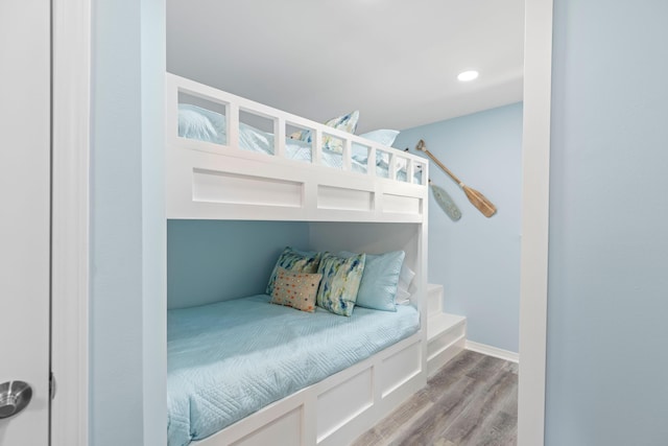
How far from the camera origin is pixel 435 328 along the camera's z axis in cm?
273

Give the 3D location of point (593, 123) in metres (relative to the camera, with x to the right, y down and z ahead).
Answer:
(0.61, -0.23, 0.69)

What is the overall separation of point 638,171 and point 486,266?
2.46m

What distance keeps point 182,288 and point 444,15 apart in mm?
2540

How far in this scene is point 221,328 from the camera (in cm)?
180

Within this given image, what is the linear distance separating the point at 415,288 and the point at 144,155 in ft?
6.82

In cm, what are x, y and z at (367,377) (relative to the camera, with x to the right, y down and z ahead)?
(21, 97, 183)

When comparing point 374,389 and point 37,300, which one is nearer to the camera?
point 37,300

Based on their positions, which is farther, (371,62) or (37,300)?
(371,62)

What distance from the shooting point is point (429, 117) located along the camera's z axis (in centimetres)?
305

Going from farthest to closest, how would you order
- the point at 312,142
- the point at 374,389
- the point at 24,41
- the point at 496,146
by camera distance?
the point at 496,146 → the point at 374,389 → the point at 312,142 → the point at 24,41

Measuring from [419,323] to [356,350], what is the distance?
0.76 metres

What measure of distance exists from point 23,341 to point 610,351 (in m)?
1.28

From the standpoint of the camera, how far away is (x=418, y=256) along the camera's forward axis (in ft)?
7.62

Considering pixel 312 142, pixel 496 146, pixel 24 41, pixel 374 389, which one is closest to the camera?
pixel 24 41

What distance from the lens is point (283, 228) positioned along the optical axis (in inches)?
121

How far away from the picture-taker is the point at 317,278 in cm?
226

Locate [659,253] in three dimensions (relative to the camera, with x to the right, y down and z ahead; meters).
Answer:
(0.69, 0.06, 0.62)

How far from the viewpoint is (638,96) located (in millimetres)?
640

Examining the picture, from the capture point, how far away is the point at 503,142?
2.79m

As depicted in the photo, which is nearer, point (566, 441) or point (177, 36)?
point (566, 441)

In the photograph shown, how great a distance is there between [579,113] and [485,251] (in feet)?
8.01

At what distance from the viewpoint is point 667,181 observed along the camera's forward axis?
0.61m
